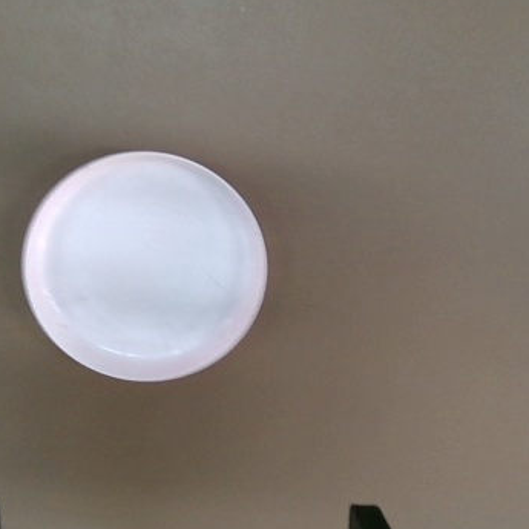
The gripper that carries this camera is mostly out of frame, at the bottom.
Straight-line range from the fingertips to the pink plate at (x=144, y=267): 32 centimetres.
